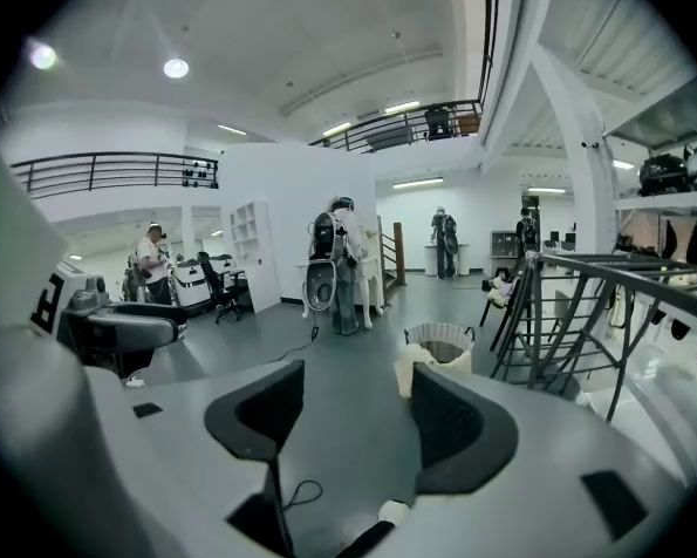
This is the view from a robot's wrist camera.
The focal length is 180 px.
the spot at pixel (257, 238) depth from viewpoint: 9.5 ft.
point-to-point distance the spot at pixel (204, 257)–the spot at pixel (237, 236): 3.5 ft.
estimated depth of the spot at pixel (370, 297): 7.4 ft.
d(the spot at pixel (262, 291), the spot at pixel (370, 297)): 6.2 ft.
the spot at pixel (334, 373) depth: 4.2 ft.
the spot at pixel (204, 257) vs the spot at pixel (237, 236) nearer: The spot at pixel (204, 257).
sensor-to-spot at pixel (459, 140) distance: 8.1 ft.
